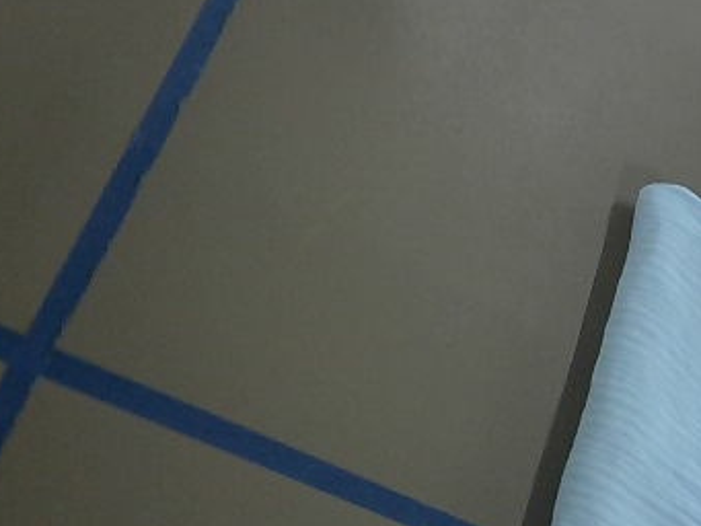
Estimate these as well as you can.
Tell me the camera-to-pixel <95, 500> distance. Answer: 308 mm
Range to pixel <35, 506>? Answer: 301 mm
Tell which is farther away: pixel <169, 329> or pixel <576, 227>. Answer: pixel <576, 227>
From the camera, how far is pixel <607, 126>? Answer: 424 mm
